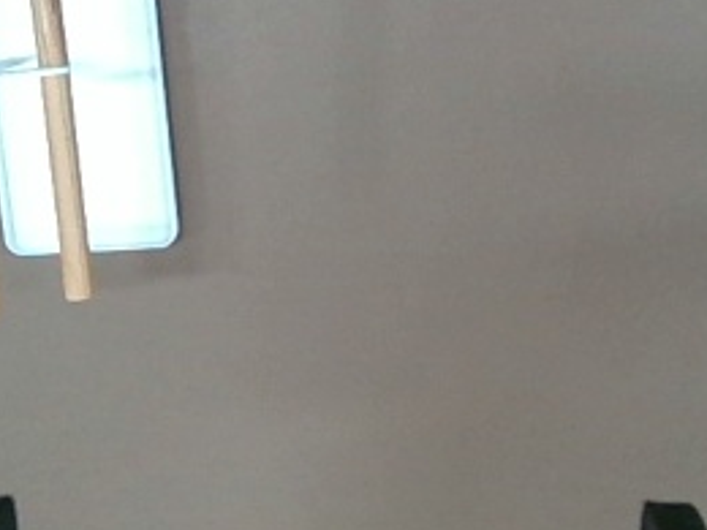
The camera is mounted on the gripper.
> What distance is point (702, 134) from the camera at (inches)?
Roughly 24.2 inches
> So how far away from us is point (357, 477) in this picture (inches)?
Roughly 27.0 inches
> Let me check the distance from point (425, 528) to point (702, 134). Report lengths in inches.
Roughly 11.9 inches
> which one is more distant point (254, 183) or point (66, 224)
Point (254, 183)
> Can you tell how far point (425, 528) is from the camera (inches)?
Roughly 27.2 inches
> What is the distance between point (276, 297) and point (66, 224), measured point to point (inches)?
Roughly 6.1 inches
